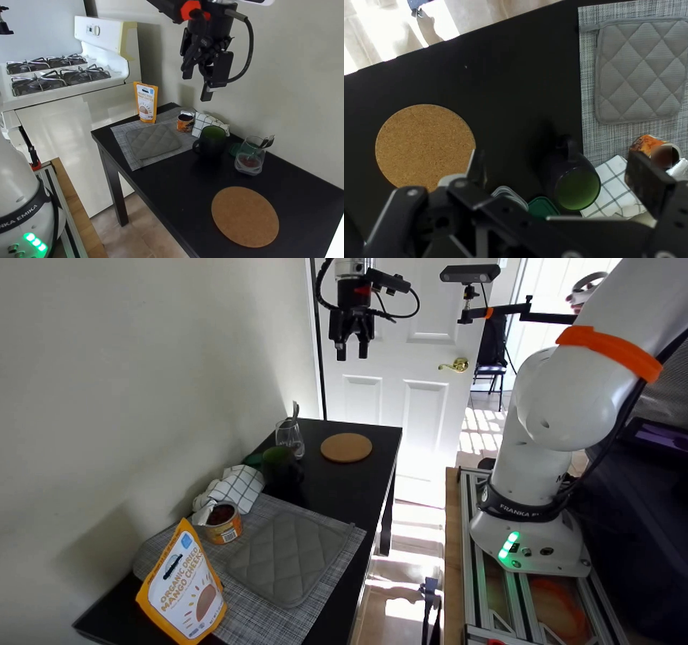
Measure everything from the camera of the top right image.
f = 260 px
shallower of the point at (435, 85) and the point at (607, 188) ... The point at (435, 85).
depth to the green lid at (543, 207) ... 590 mm.
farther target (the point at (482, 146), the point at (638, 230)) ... The point at (482, 146).
